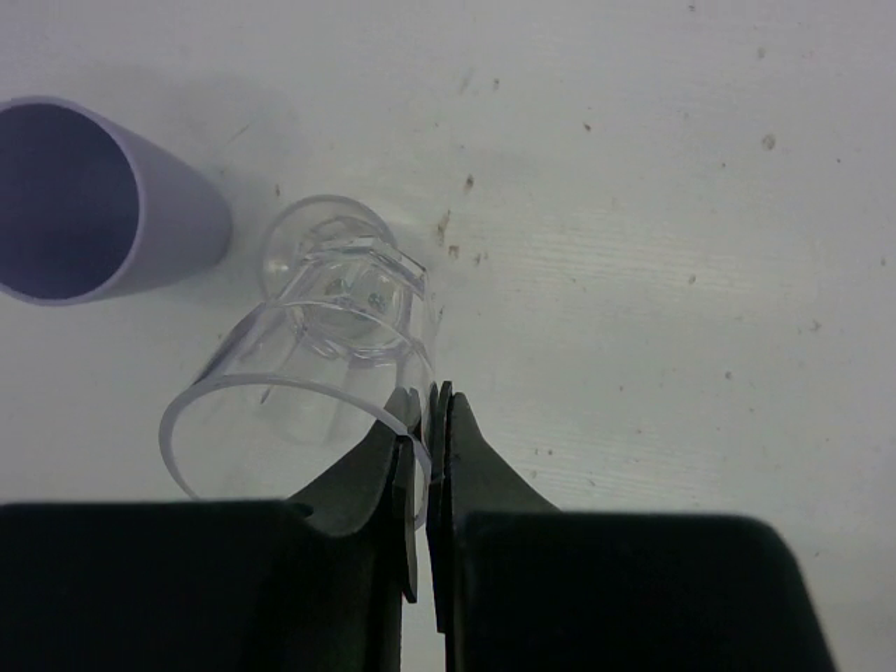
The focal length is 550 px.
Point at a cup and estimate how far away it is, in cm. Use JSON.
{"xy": [107, 217], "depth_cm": 27.7}
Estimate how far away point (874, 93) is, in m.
0.288
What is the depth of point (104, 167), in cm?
26.1
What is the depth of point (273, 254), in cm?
30.8
